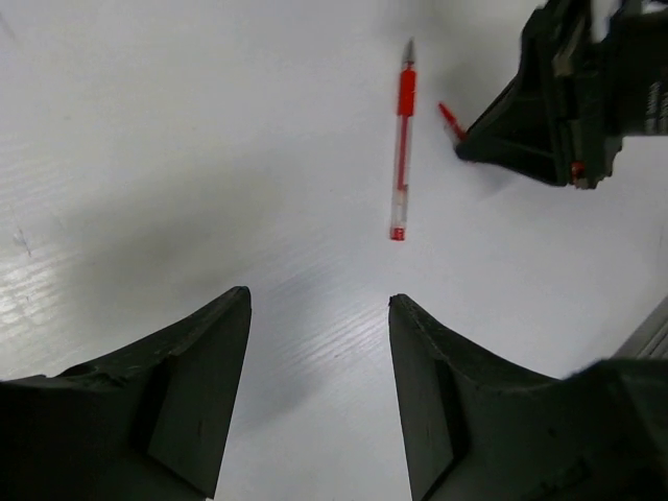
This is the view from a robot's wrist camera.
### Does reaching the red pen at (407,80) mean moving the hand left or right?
The answer is right.

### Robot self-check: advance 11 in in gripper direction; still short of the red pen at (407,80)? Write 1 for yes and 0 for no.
0

